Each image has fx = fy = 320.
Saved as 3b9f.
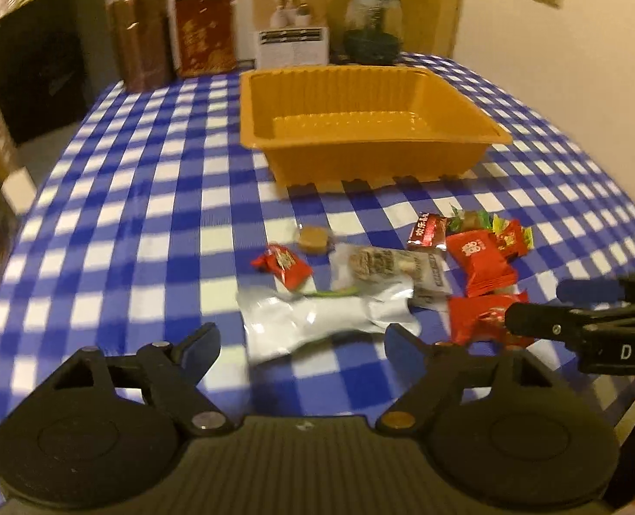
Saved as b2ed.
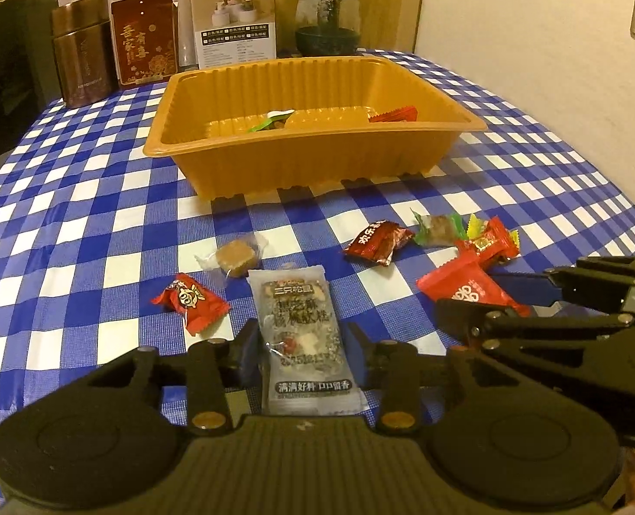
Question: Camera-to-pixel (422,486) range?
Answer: 4.3 centimetres.

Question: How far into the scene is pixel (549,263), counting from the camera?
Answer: Around 22.0 centimetres.

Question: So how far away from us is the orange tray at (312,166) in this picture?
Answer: I'd estimate 24.5 centimetres.

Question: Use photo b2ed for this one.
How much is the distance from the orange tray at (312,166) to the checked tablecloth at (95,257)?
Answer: Estimated: 17.9 centimetres.

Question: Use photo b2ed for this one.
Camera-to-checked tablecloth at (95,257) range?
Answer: The depth is 19.4 centimetres.

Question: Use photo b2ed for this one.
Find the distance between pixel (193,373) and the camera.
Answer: I'd estimate 7.9 centimetres.

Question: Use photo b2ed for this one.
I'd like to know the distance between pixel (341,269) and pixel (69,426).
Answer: About 17.8 centimetres, straight-line.

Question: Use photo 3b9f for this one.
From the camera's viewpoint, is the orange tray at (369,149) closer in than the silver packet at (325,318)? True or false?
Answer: false

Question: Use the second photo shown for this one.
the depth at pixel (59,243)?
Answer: 19.8 centimetres or so.

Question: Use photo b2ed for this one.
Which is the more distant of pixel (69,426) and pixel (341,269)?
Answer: Pixel (341,269), it's more distant.

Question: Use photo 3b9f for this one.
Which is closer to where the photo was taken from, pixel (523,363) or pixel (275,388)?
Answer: Pixel (523,363) sits closer.

